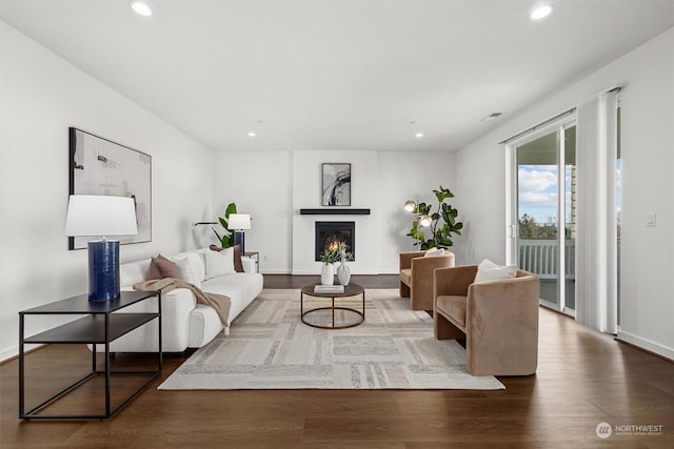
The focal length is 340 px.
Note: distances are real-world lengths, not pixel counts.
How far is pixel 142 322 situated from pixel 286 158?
17.9 feet

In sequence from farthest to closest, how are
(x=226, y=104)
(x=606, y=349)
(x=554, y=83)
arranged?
(x=226, y=104), (x=554, y=83), (x=606, y=349)

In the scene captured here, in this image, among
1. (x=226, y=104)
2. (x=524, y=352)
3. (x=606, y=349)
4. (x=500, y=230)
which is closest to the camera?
(x=524, y=352)

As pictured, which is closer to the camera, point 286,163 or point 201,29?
point 201,29

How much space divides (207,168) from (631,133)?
6.67 metres

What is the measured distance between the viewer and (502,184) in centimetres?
538

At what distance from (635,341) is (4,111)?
563 cm

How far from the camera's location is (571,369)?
8.46 ft

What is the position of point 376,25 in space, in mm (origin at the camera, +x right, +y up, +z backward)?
(308, 1555, -2650)

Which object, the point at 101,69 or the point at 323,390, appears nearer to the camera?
the point at 323,390

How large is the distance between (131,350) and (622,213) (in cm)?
450

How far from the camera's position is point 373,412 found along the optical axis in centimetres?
201

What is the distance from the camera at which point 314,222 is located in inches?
285

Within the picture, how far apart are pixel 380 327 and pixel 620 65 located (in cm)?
342

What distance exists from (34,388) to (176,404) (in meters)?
1.05

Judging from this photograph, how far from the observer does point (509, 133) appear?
5.15 metres

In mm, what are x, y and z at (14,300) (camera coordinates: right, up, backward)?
(-2616, -614, -2750)

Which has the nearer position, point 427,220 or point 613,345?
point 613,345

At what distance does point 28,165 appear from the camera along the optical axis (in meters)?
2.87

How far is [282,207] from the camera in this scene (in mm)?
7352

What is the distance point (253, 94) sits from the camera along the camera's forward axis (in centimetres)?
405

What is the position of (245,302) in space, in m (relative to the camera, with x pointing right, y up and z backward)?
(-1.06, -0.91, -3.95)

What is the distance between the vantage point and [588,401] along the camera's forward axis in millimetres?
2125
